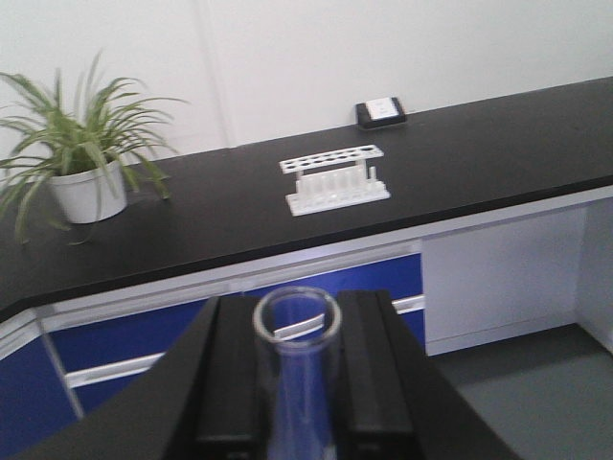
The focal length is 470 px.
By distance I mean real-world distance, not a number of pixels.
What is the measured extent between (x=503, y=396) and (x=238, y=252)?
102.6cm

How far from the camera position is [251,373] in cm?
9.1

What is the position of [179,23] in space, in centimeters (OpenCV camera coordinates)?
(-34.3, -54.2, 138.6)

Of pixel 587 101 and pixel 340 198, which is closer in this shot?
pixel 340 198

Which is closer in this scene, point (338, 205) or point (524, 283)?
point (338, 205)

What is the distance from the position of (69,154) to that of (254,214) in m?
0.421

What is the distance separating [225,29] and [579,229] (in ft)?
4.109

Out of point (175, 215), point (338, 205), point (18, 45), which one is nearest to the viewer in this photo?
point (338, 205)

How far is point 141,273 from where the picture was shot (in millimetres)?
879

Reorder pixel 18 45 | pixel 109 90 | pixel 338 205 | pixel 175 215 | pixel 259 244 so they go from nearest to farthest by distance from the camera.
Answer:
1. pixel 259 244
2. pixel 338 205
3. pixel 175 215
4. pixel 109 90
5. pixel 18 45

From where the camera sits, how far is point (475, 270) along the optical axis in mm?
1483

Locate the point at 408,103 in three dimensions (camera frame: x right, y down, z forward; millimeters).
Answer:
(376, -361, 1607)

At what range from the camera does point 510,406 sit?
140.1 cm

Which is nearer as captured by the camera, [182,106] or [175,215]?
[175,215]

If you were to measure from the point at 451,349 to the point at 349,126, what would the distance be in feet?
2.710

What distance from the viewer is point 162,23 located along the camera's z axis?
4.520ft

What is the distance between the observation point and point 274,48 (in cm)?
146.0

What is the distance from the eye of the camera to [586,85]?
1630 millimetres

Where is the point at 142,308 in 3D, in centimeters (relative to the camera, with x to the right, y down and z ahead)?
(-30.6, 19.5, 94.0)

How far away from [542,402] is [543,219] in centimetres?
53.5

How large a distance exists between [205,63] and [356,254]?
815mm

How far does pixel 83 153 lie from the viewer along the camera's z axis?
1.063 meters

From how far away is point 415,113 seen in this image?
1.615 metres
